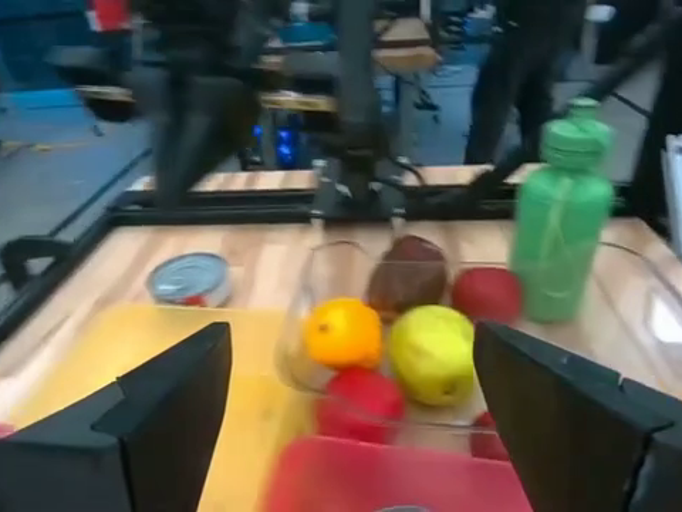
Seen from the camera, the spot at (x=121, y=221) lies at a depth of 667 mm.
Seen from the camera, the spot at (x=3, y=127) lies at a depth of 4318 mm.
Seen from the camera, the spot at (x=310, y=424) lies at a depth of 309 mm.
Seen from the camera, the spot at (x=372, y=371) lies at a depth of 332 mm.
Seen from the camera, the spot at (x=414, y=407) lies at a depth of 357 mm.
Seen from the camera, the spot at (x=536, y=306) lies at a depth of 429 mm.
A straight line from the spot at (x=4, y=105) to the spot at (x=372, y=371) would be 5942 mm long.
Seen from the camera, the spot at (x=4, y=105) lies at a depth of 4721 mm.
